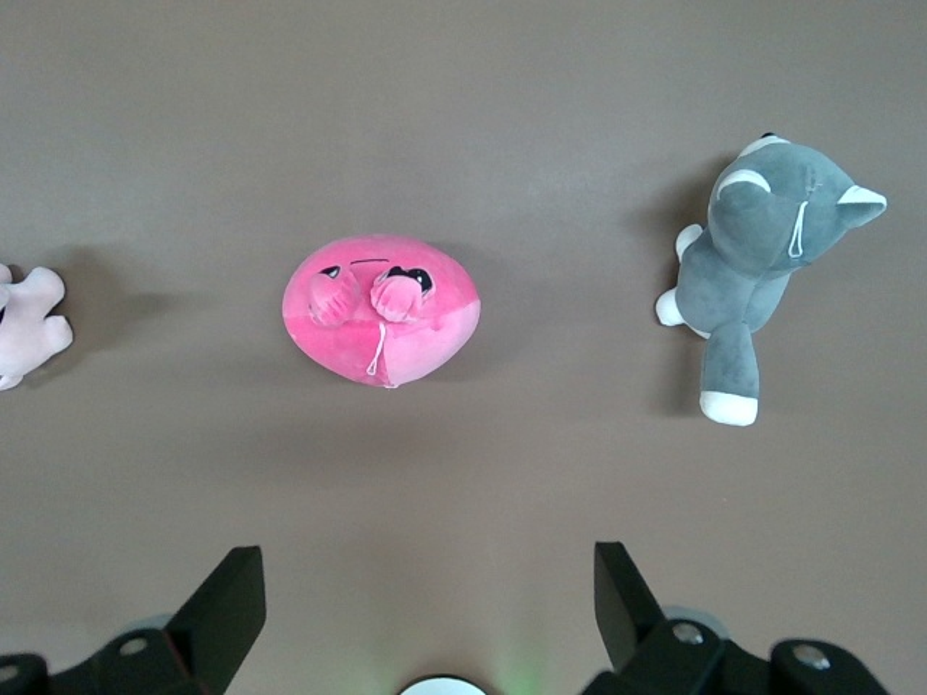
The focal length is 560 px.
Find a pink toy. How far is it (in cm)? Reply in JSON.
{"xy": [381, 307], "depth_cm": 44.3}
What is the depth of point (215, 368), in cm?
64.7
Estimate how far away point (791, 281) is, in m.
0.617
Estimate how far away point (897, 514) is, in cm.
66.2
